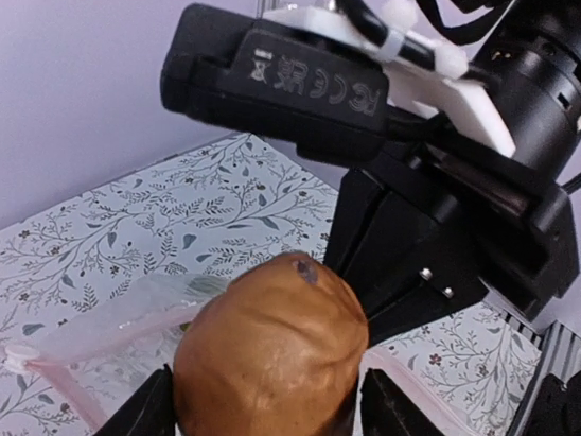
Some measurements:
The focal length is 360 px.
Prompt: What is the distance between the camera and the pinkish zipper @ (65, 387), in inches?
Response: 12.6 inches

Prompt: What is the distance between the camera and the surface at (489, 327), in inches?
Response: 18.6 inches

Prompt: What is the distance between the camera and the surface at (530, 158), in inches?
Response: 4.0 inches

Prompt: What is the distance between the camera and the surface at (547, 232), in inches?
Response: 3.0 inches

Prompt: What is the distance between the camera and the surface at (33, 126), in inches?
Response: 17.1 inches

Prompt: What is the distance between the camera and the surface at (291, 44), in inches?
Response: 2.5 inches

